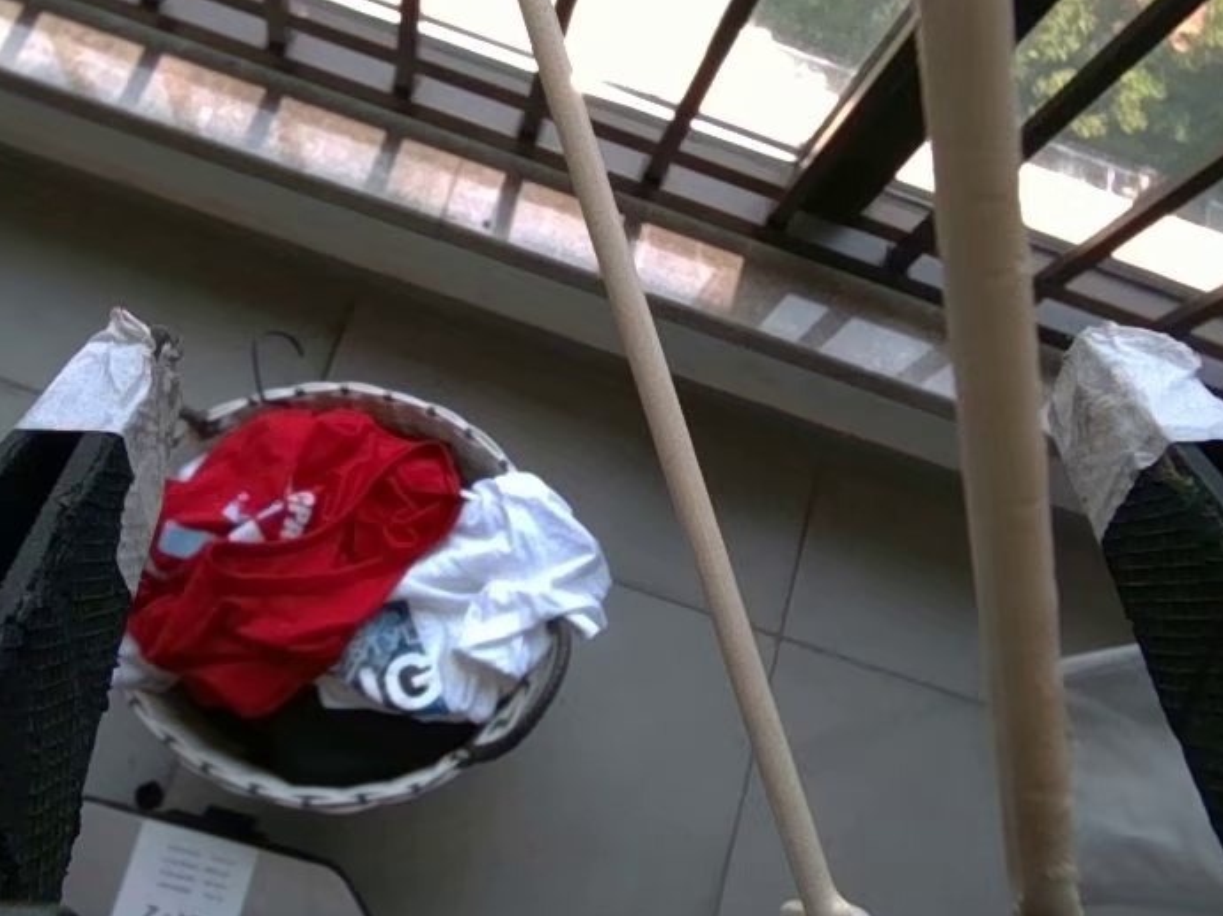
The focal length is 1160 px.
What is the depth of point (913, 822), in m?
1.28
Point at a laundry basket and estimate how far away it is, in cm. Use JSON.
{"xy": [346, 775], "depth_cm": 93.2}
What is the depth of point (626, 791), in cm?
125.3
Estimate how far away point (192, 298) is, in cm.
133.9
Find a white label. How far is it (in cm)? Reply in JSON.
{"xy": [178, 892], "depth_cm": 94.3}
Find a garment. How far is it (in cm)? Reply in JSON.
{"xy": [284, 537], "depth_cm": 87.8}
